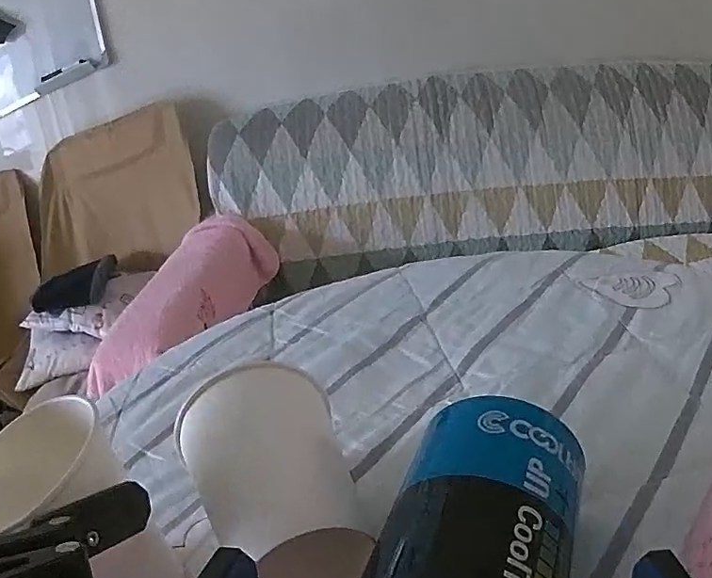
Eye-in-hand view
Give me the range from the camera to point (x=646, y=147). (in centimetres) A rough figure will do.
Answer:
about 124 cm
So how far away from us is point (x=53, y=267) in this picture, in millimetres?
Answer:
about 1532 mm
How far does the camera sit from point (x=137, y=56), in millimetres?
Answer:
about 1440 mm
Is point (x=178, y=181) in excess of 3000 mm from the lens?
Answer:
no
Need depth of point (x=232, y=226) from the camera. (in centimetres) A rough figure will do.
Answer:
about 131 cm
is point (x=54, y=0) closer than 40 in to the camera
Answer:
no
